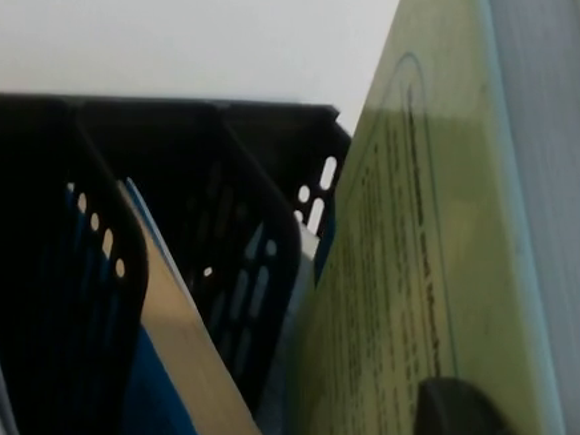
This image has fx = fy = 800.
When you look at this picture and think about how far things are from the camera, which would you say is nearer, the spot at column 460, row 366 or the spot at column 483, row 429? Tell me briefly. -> The spot at column 483, row 429, it seems.
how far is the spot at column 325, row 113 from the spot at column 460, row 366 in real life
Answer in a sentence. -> That's roughly 0.371m.
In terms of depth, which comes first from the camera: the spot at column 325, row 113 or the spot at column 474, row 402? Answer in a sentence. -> That would be the spot at column 474, row 402.
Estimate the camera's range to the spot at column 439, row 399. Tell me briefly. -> Maybe 0.102m.
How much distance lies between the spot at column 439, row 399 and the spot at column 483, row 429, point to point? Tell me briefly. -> Around 0.009m, point to point.
